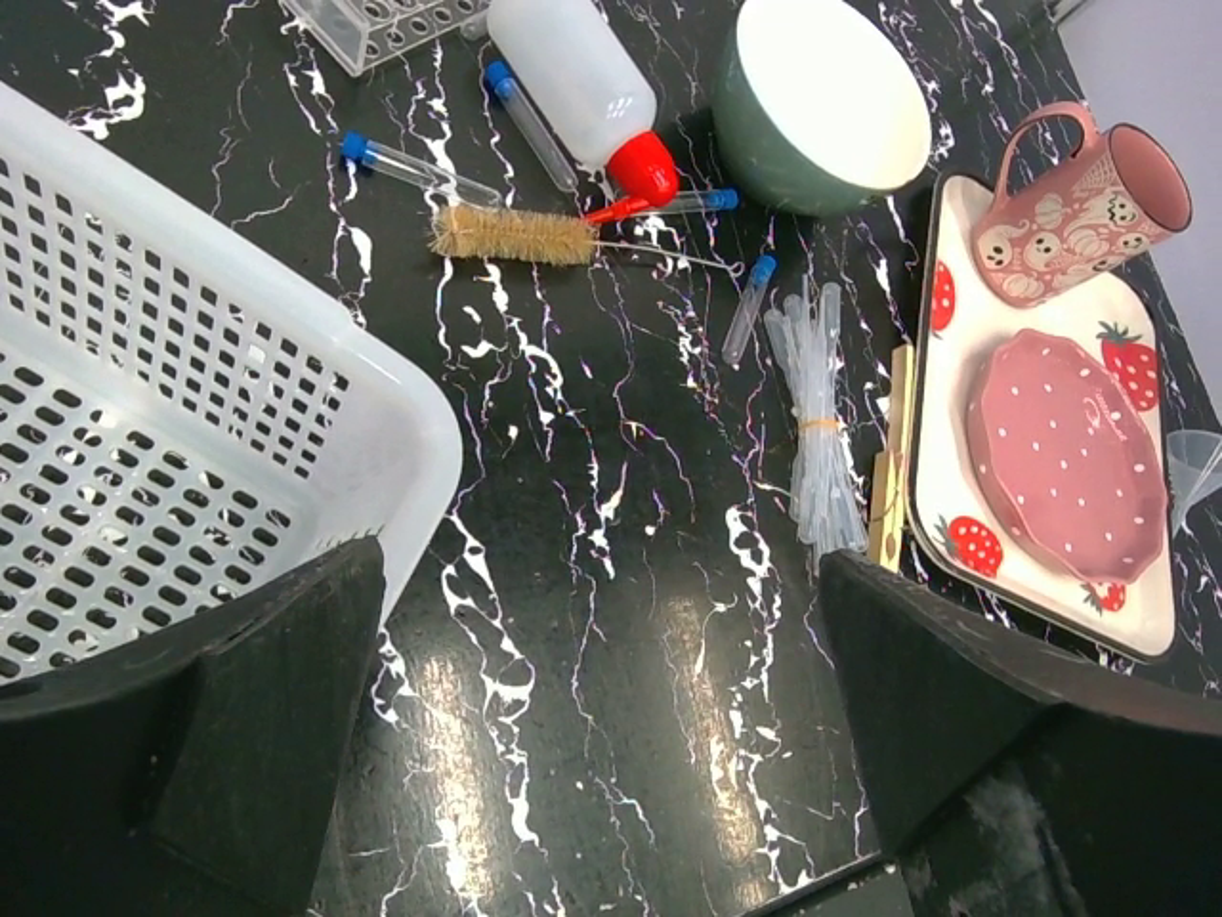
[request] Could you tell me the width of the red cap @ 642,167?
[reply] 4.1 cm
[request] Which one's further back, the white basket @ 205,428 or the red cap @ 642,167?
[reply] the red cap
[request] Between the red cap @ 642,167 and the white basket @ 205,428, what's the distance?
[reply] 27.0 cm
